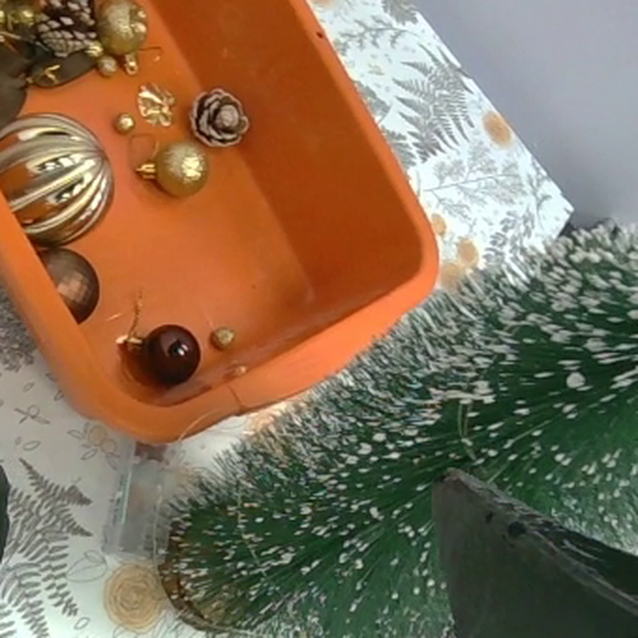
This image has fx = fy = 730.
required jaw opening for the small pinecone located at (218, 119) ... 0.041 meters.
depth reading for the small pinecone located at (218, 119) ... 0.521 meters.
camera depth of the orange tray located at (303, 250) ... 0.551 meters.
